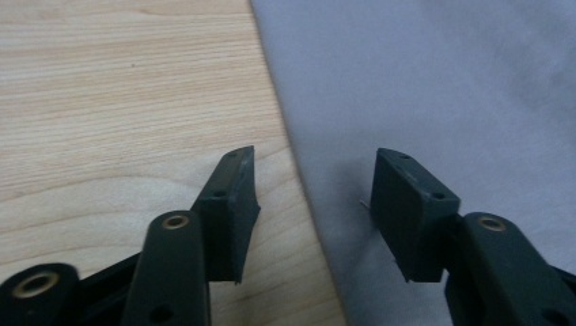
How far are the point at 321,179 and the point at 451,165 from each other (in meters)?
0.056

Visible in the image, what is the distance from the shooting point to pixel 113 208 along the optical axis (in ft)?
0.338

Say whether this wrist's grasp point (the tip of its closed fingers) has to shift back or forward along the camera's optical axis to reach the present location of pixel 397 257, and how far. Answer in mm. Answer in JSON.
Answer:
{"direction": "back", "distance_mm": 33}

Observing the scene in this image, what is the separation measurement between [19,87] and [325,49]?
0.454 feet

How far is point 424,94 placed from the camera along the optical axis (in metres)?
0.136

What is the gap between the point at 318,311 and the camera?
0.296ft

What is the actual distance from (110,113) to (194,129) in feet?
0.120

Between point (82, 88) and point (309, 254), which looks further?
point (82, 88)

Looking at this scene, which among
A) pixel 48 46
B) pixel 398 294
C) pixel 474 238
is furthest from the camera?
pixel 48 46

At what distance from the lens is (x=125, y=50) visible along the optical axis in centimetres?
14.0

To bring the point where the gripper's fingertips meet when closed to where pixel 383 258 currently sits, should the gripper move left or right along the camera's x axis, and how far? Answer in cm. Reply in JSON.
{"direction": "right", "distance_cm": 2.2}

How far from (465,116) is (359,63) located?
0.178 ft

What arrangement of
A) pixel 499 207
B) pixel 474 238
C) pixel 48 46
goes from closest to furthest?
pixel 474 238
pixel 499 207
pixel 48 46

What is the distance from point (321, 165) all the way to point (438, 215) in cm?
5.3

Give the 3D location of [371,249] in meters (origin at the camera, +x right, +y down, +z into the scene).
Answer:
(0.030, 0.030, 0.103)

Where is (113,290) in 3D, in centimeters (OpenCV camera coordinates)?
(-3.6, 2.7, 6.1)

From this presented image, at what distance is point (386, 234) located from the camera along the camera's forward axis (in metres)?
0.086

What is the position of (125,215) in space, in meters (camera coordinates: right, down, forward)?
(-0.056, 0.018, 0.102)

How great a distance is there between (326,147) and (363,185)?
2.1 centimetres

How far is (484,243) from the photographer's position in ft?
0.198

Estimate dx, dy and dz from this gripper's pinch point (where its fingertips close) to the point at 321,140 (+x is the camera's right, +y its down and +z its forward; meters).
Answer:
(0.004, -0.016, 0.009)

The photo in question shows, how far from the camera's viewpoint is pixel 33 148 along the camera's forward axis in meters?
0.113

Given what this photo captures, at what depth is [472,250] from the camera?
61mm

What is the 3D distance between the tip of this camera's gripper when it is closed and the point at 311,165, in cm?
0.7

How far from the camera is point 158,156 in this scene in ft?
0.373

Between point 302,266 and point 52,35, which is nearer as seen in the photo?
point 302,266

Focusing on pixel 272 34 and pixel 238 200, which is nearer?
pixel 238 200
